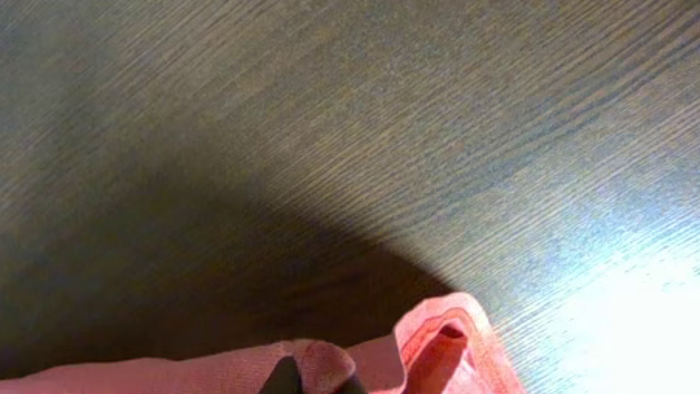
viewer distance to the cloth at (441, 363)	29.4 cm
measured distance the spot at pixel (164, 178) to the spot at pixel (373, 98)	14.6 cm
estimated 3D distance, the spot at pixel (357, 127) to the spot at pixel (527, 393)	19.2 cm
